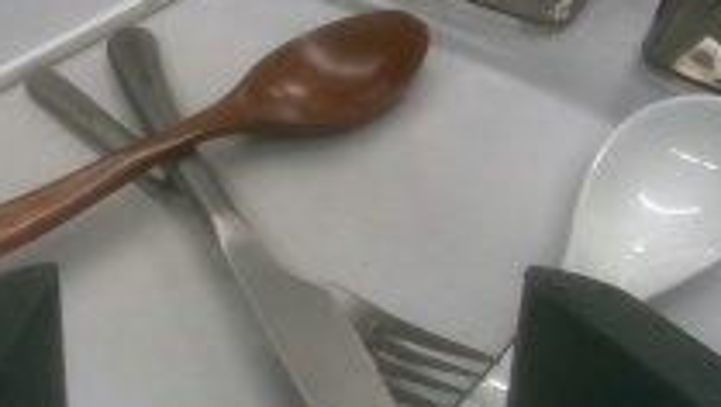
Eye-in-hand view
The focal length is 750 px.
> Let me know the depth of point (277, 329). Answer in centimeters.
18.2cm
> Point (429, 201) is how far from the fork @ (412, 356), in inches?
2.1in
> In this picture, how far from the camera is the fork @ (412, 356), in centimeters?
19.4cm
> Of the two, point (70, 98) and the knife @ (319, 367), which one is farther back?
Point (70, 98)
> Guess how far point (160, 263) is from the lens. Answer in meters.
0.213m
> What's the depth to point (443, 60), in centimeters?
26.7cm
